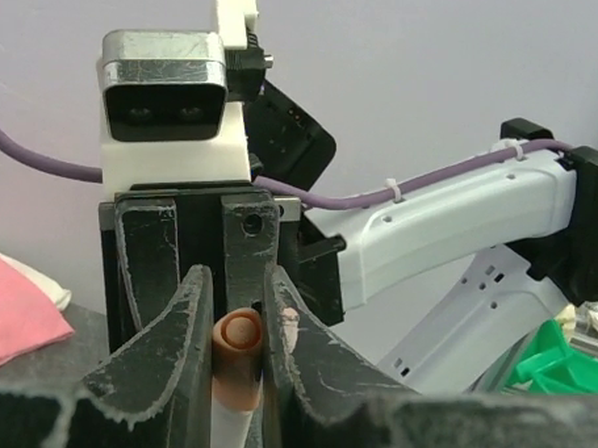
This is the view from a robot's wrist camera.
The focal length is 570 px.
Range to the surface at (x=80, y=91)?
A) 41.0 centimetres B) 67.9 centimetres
B
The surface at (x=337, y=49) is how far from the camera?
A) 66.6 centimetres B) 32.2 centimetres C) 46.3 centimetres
A
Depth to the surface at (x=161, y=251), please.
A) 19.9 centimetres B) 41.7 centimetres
A
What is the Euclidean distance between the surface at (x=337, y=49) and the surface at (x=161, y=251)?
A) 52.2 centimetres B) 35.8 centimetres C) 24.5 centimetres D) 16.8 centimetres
A
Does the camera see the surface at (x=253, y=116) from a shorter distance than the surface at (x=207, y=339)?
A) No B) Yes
A
